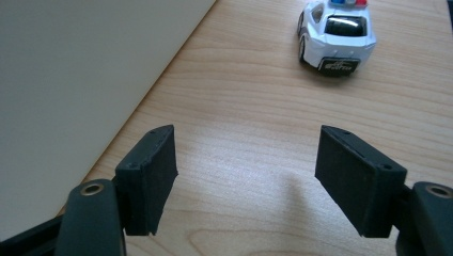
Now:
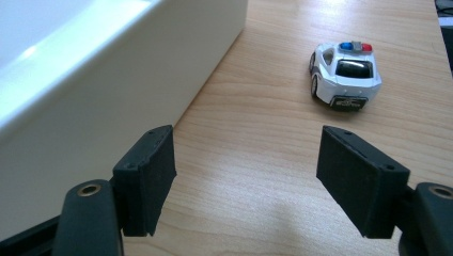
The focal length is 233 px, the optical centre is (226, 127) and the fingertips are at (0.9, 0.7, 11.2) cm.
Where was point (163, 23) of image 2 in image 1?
out of view
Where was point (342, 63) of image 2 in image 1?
[332, 21]
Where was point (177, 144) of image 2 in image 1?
[149, 115]
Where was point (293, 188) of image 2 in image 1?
[275, 160]
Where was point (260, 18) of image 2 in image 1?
out of view
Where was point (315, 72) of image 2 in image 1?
[303, 32]
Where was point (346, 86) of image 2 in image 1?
[336, 46]
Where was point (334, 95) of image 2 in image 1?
[323, 57]
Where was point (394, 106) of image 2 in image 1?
[389, 70]
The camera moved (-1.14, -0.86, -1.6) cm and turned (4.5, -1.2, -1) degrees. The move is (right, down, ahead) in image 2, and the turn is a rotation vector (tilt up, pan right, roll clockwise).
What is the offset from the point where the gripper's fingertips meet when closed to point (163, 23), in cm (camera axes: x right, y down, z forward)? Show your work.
In image 1: out of view, so can't triangulate
Estimated depth ≈ 10.9 cm
Right of the camera = (x − centre x) × depth ÷ focal length = (163 − 226) × 10.9 ÷ 233 = -2.9 cm
Down from the camera = (y − centre y) × depth ÷ focal length = (23 − 127) × 10.9 ÷ 233 = -4.9 cm
Offset = (right, down, depth) − fingertips = (-2.9, -4.9, 10.9) − (0.9, 0.7, 11.2) = (-3.8, -5.6, -0.3) cm
Between the fingers? no
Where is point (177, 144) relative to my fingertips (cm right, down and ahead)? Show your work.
In image 1: (149, 115)
Lens distortion: small
Corrected for the turn = (149, 115) rotated by (-4.5, 1.2, 1) degrees = (155, 132)
Shift in x = 155 − 177 = -22 px
Pixels from centre = 155 − 226 = -71 px
Depth = (focal length × move right − pixels from centre × move ahead) ÷ shift = (233 × (-1.14) − (-71) × (-1.6)) ÷ (-22) = (-265.62 − 113.6) ÷ (-22) = -379.22 ÷ (-22) = 17.2 cm
Right of the camera = (x − centre x) × depth ÷ focal length = (177 − 226) × 17.2 ÷ 233 = -3.6 cm
Down from the camera = (y − centre y) × depth ÷ focal length = (144 − 127) × 17.2 ÷ 233 = 1.3 cm
Offset = (right, down, depth) − fingertips = (-3.6, 1.3, 17.2) − (0.9, 0.7, 11.2) = (-4.5, 0.6, 6.0) cm
Between the fingers? no
